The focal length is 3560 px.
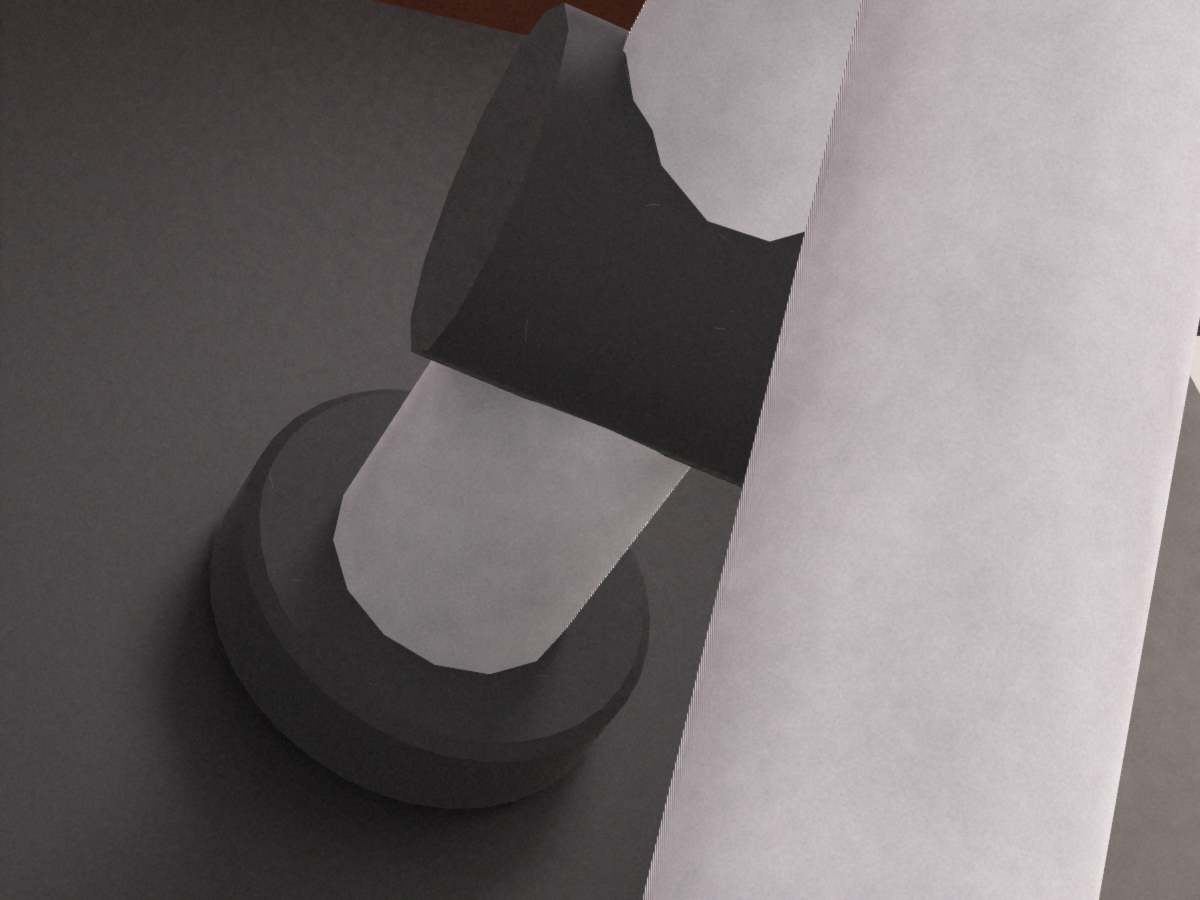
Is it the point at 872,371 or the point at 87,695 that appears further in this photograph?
the point at 87,695

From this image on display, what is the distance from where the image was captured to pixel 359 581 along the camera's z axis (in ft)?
3.290

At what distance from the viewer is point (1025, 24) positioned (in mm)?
650

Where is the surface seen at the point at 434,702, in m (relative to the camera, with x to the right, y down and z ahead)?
(-0.046, 0.071, 0.998)

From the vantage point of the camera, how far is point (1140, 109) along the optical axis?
647mm

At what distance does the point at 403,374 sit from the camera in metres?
1.111

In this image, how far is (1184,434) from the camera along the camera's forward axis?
92.8 centimetres

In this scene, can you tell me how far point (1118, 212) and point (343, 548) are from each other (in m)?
0.416

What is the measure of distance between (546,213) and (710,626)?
0.849 feet

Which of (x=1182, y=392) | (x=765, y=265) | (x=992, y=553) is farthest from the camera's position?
(x=765, y=265)

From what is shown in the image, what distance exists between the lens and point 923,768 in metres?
0.574

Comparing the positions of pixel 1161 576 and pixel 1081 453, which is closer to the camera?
pixel 1081 453

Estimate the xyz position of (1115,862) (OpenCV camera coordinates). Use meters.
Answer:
(0.140, 0.112, 0.965)

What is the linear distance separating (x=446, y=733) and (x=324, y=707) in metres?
0.035

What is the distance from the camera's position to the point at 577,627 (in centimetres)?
103.5

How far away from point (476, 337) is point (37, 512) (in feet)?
0.635

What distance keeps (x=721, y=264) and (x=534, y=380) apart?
0.191 ft

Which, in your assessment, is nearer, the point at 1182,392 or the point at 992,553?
the point at 992,553

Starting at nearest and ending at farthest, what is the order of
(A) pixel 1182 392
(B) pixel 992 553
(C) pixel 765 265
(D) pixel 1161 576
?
(B) pixel 992 553
(A) pixel 1182 392
(C) pixel 765 265
(D) pixel 1161 576

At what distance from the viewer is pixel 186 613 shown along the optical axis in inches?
40.30

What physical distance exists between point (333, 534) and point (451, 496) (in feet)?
0.220

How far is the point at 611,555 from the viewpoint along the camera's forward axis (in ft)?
3.212

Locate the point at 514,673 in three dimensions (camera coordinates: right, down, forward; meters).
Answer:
(-0.024, 0.064, 1.016)
